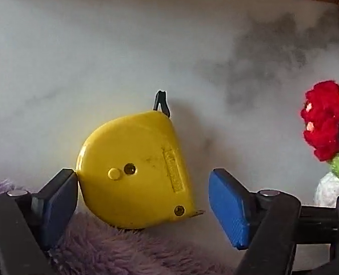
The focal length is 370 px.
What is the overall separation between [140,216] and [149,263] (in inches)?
1.09

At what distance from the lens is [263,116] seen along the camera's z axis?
0.671ft

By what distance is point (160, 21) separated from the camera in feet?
0.640

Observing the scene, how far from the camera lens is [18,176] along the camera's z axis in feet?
0.561

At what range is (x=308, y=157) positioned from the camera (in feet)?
0.685

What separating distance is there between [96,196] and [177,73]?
7.8 cm

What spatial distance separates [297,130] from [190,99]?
0.220 ft

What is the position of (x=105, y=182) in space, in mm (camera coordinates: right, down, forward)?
(-28, 20, 161)

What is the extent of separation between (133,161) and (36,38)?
82 millimetres

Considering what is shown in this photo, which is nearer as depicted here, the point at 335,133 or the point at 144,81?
the point at 335,133

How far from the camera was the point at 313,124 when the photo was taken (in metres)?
0.157

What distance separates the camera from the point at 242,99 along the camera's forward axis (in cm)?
20.2

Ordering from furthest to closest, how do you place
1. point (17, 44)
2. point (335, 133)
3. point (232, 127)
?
1. point (232, 127)
2. point (17, 44)
3. point (335, 133)

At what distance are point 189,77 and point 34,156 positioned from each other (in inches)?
3.55

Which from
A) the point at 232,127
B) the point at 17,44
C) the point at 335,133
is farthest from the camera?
the point at 232,127

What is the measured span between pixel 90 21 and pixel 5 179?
9.3cm

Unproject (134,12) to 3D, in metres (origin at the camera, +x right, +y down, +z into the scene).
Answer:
(-0.018, -0.067, 0.192)

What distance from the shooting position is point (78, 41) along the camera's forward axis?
184mm

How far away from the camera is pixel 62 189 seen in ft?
0.396

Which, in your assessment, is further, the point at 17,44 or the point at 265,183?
the point at 265,183

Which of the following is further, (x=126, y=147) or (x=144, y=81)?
(x=144, y=81)

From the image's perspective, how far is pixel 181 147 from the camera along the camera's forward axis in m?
0.192

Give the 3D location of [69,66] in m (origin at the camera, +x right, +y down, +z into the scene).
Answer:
(-0.051, -0.035, 0.182)
